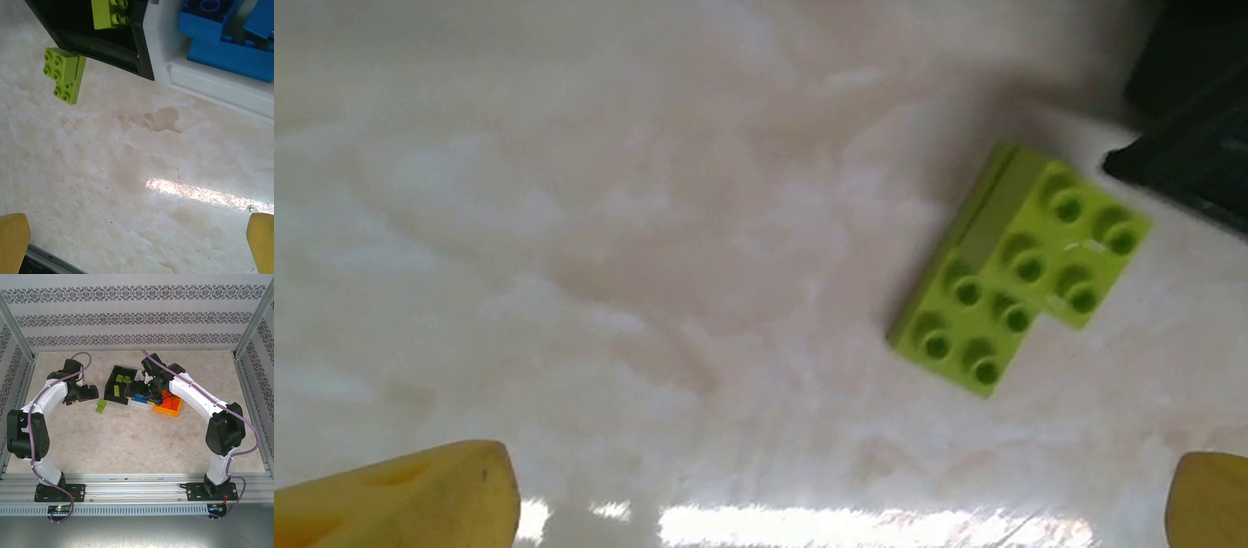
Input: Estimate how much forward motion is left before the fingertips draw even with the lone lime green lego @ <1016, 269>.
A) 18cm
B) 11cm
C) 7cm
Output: C) 7cm
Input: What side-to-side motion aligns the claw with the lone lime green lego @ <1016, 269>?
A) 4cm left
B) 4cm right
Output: B) 4cm right
